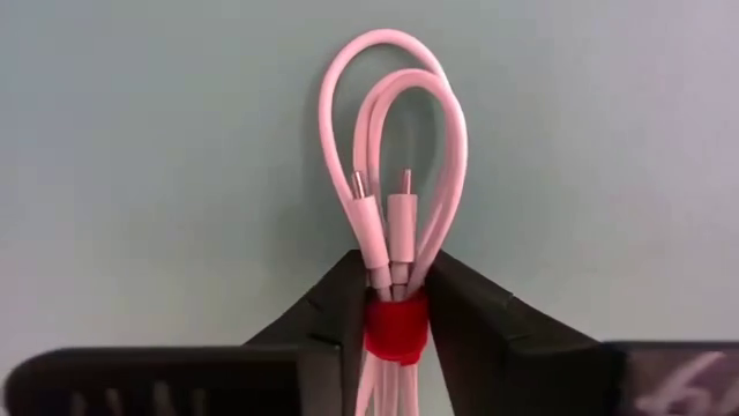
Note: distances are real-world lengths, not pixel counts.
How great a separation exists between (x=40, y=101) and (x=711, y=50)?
0.623ft

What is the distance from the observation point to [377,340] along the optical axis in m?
0.093

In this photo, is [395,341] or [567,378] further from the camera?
[395,341]

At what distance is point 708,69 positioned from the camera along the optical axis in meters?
0.102

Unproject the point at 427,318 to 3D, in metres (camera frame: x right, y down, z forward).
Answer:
(0.015, 0.028, 0.096)

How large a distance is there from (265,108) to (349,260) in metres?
0.050

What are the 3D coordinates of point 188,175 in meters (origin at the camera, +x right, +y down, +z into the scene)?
(-0.053, -0.009, 0.111)

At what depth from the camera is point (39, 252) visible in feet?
0.378

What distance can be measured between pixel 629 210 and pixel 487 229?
1.60 inches

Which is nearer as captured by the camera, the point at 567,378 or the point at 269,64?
the point at 567,378

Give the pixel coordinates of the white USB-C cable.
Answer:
(393, 150)

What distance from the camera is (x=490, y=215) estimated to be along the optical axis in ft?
0.357

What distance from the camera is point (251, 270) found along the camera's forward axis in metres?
0.113

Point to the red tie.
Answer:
[396,335]

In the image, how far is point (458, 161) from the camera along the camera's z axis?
96 mm

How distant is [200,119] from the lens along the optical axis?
0.109m

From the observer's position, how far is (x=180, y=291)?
4.53 inches

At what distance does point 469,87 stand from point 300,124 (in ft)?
0.159
